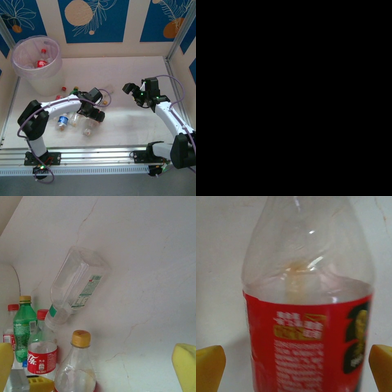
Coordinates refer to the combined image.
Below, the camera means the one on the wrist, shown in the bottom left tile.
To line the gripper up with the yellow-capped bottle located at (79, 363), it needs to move 2 cm left.
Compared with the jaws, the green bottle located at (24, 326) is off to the left.
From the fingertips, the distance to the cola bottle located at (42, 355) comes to 27 cm.
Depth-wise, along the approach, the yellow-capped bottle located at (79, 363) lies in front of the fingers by 11 cm.
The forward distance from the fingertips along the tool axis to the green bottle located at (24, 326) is 24 cm.
